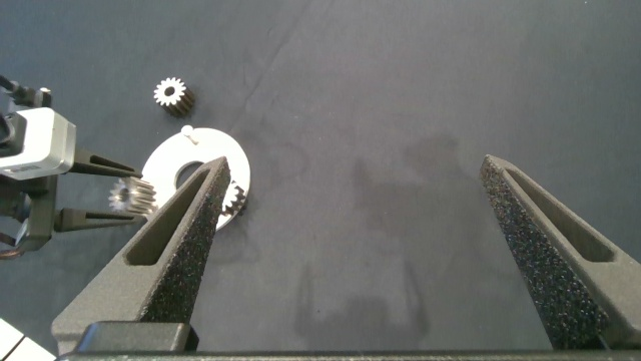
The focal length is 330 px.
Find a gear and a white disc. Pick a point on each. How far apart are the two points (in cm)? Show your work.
Gear: at (174, 98), depth ≈ 41.6 cm
White disc: at (201, 144), depth ≈ 40.7 cm
Difference across the image ≈ 7.2 cm
Depth difference = 41.6 - 40.7 = 0.9 cm
Distance = √(difference across the image² + depth difference²) = √(7.2² + 0.9²) = 7.3 cm
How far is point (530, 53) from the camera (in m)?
0.409
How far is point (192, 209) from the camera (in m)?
0.095
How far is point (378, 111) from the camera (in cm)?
40.5
